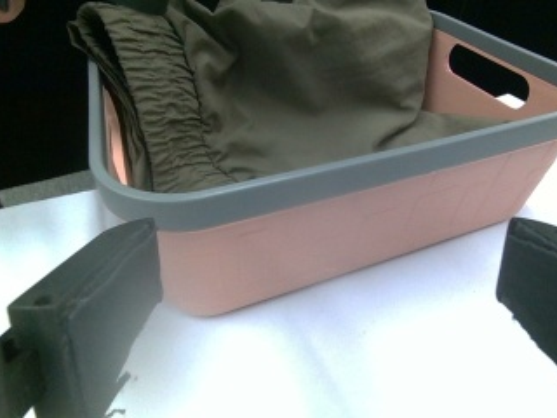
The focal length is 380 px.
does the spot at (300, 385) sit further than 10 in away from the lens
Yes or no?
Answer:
No.
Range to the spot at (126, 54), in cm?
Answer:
Looks like 20.6 cm.
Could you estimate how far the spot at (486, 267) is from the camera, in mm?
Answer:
223 mm from the camera.
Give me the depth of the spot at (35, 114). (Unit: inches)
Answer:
That's 39.7 in.
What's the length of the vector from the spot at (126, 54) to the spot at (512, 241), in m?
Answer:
It comes to 0.204 m.
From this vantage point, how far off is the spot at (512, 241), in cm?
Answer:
About 8.4 cm from the camera.
